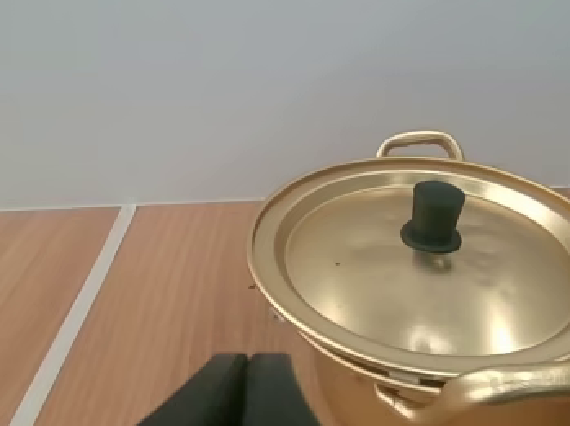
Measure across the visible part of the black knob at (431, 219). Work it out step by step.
Real span ≈ 3.4 cm
Edge pixels: (429, 255), (435, 180)
Apparent span = √((435 − 429)² + (255 − 180)²) = 75 px
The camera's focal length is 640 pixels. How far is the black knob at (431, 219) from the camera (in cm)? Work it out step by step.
Distance from the camera = focal length × real span ÷ apparent span = 640 × 3.4 ÷ 75 = 29.0 cm
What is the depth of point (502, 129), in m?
0.48
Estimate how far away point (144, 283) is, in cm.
40.9
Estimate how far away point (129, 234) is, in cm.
46.5
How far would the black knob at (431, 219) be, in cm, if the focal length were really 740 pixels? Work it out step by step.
Distance from the camera = focal length × real span ÷ apparent span = 740 × 3.4 ÷ 75 = 33.5 cm
